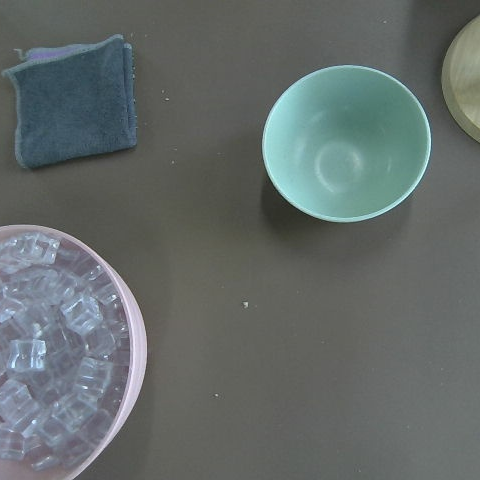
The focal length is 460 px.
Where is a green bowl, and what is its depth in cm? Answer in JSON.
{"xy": [345, 141], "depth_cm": 41.8}
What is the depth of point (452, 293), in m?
0.393
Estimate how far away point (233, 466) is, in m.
0.389
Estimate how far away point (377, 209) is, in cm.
37.0
